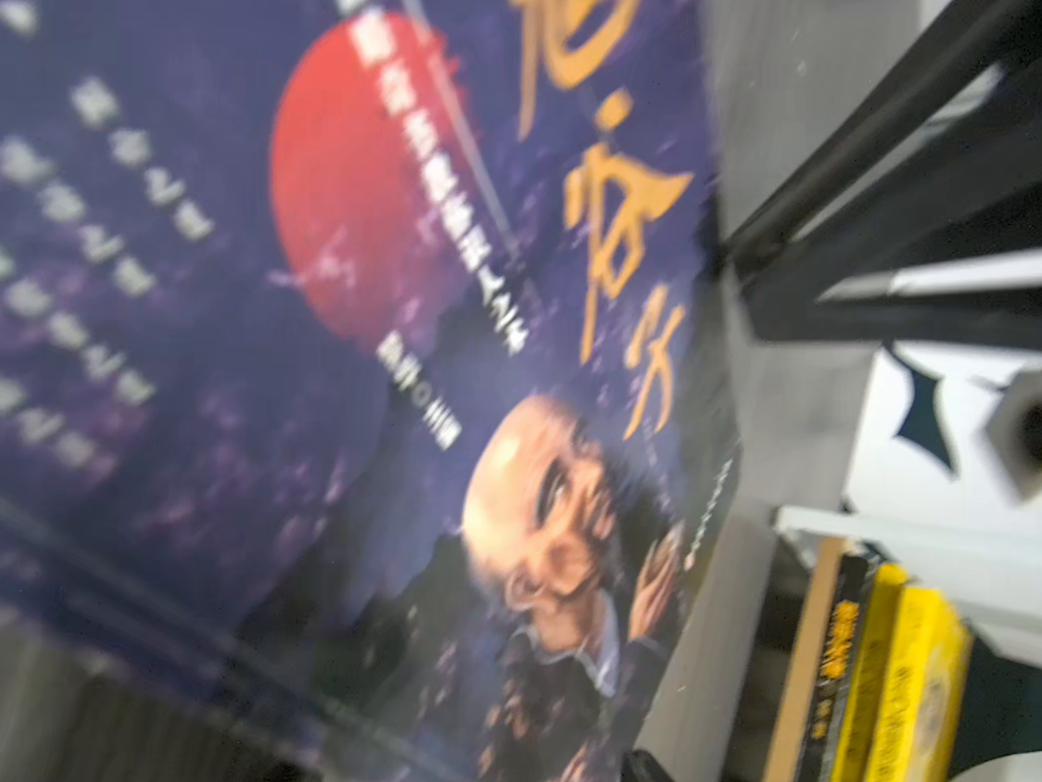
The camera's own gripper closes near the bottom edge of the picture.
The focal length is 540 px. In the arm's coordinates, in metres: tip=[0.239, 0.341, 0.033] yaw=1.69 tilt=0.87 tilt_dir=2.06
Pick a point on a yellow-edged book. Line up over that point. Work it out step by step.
Yellow-edged book: pixel (927, 642)
Spot straight below the gripper: (424, 752)
Offset right in the picture ≈ 0.279 m
Offset up in the picture ≈ -0.061 m (measured in the arm's xy plane; from this camera angle, the point appears above the landing spot)
Picture right, in the arm's axes = (cos(yaw), sin(yaw)) = (cos(1.69), sin(1.69)) = (-0.119, 0.993)
Picture up, in the arm's axes = (-sin(yaw), cos(yaw)) = (-0.993, -0.119)
Move = offset right × picture right + offset up × picture up = 0.279 × (-0.119, 0.993) + (-0.061) × (-0.993, -0.119) = (0.027, 0.284) m
New position = tip + move = (0.239, 0.341) + (0.027, 0.284) = (0.266, 0.625) m
Distance to move = √(0.027² + 0.284²) = 0.285 m
Lined up before moving (within 0.02 m)? 0.285 ≥ 0.02, so no
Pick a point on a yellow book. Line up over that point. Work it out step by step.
Yellow book: pixel (859, 722)
Spot straight below the gripper: (424, 752)
Offset right in the picture ≈ 0.254 m
Offset up in the picture ≈ -0.100 m (measured in the arm's xy plane; from this camera angle, the point appears above the landing spot)
Picture right, in the arm's axes = (cos(yaw), sin(yaw)) = (cos(1.69), sin(1.69)) = (-0.119, 0.993)
Picture up, in the arm's axes = (-sin(yaw), cos(yaw)) = (-0.993, -0.119)
Move = offset right × picture right + offset up × picture up = 0.254 × (-0.119, 0.993) + (-0.100) × (-0.993, -0.119) = (0.069, 0.264) m
New position = tip + move = (0.239, 0.341) + (0.069, 0.264) = (0.308, 0.605) m
Distance to move = √(0.069² + 0.264²) = 0.273 m
Lined up before moving (within 0.02 m)? 0.273 ≥ 0.02, so no
